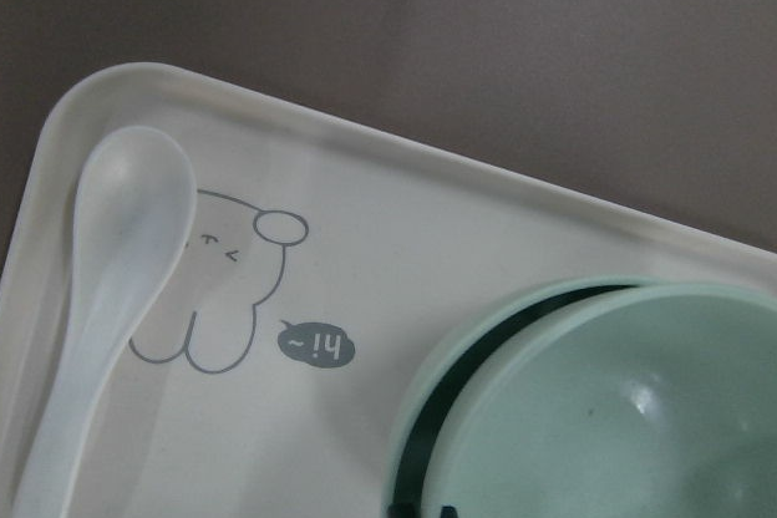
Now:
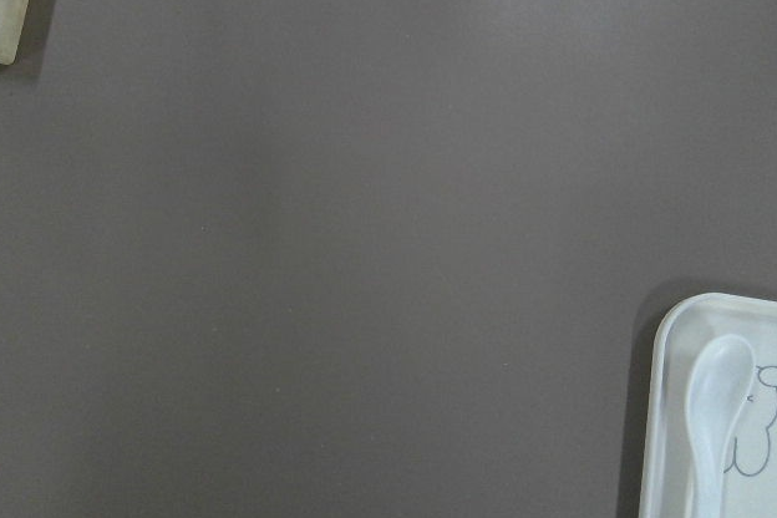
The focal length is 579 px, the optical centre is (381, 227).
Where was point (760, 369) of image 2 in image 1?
[258, 211]
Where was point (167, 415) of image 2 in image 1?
out of view
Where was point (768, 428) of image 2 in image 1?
[257, 306]
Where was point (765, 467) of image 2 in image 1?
[240, 363]
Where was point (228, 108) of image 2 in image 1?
out of view
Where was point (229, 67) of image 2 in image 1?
out of view
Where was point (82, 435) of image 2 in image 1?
out of view
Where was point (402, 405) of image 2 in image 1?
out of view
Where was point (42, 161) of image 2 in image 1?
out of view
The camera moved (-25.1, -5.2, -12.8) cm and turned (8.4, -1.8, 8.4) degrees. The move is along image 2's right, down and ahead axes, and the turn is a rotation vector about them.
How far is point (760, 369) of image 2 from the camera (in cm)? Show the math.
Match in image 1: (258, 211)
Lens distortion: small
Corrected for the turn = (258, 211) rotated by (-8.4, 1.8, -8.4) degrees = (281, 313)
Disparity in x = 281 − 760 = -479 px
Pixels from centre = 281 − 381 = -100 px
Depth = (focal length × move right − pixels from centre × move ahead) ÷ disparity = (579 × (-25.1) − (-100) × (-12.8)) ÷ (-479) = (-14532.9 − 1280) ÷ (-479) = -15812.9 ÷ (-479) = 33.0 cm
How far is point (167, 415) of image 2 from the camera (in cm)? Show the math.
Match in image 1: out of view, so can't triangulate
Depth by eye ≈ 28.7 cm
